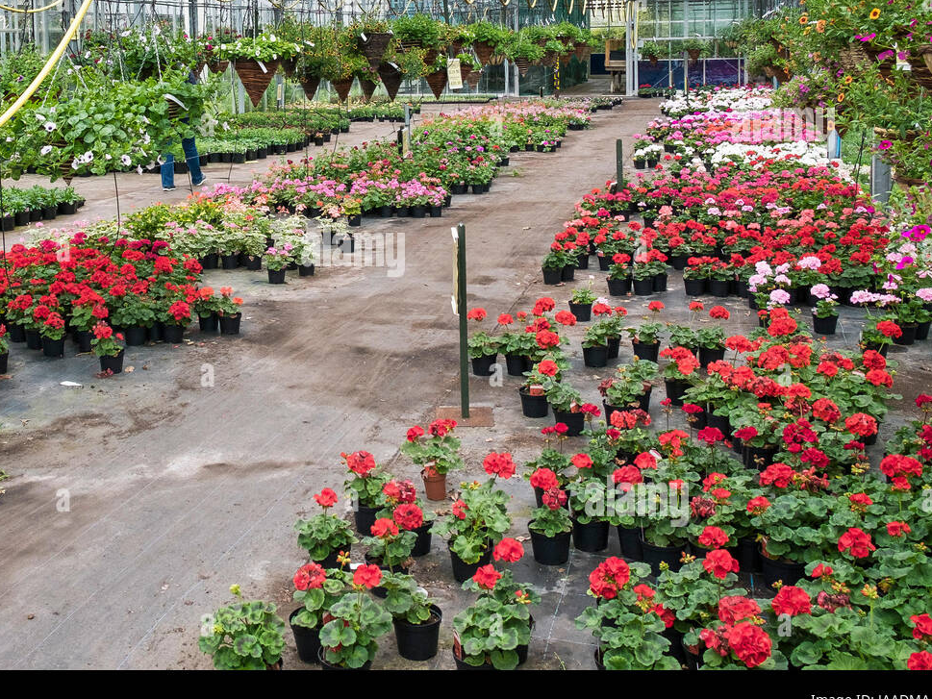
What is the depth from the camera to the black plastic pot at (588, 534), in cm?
417.2
